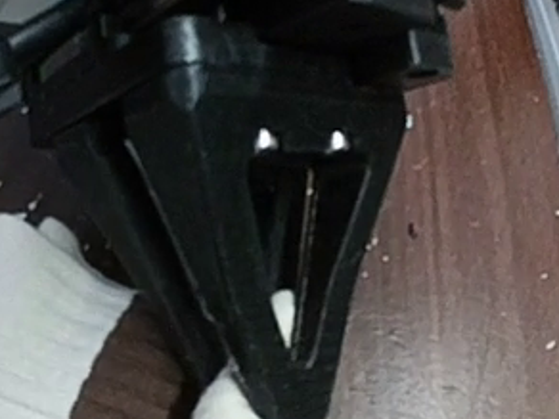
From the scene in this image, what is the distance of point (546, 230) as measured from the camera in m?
0.217

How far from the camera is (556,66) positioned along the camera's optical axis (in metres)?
0.286

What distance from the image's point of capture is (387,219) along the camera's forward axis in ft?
0.682

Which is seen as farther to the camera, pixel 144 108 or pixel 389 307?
pixel 389 307

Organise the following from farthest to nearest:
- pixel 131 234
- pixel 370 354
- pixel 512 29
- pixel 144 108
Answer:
pixel 512 29 → pixel 370 354 → pixel 131 234 → pixel 144 108

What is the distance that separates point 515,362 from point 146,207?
118 millimetres

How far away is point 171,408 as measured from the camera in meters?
0.156

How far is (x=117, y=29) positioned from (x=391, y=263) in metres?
0.113

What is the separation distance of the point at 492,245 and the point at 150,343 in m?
0.116

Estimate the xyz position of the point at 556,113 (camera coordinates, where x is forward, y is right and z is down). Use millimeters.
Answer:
(268, 124, -42)

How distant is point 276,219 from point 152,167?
3.3 centimetres

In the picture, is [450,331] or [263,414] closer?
[263,414]

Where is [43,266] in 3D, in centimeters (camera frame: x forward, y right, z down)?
(17.4, -6.7, 1.6)

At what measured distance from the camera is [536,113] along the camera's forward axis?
25.9 centimetres

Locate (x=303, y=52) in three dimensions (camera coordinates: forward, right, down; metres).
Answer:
(0.126, 0.005, -0.031)

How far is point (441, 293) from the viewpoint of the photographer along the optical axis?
0.633ft

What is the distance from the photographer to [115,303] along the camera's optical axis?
0.564ft

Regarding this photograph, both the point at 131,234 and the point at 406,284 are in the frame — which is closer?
the point at 131,234

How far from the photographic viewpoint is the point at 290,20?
11.3 cm

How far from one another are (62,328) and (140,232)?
0.047 meters

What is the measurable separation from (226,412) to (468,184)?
13.3cm

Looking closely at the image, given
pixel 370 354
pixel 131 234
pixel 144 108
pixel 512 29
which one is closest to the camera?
pixel 144 108

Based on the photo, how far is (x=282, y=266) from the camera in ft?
0.477
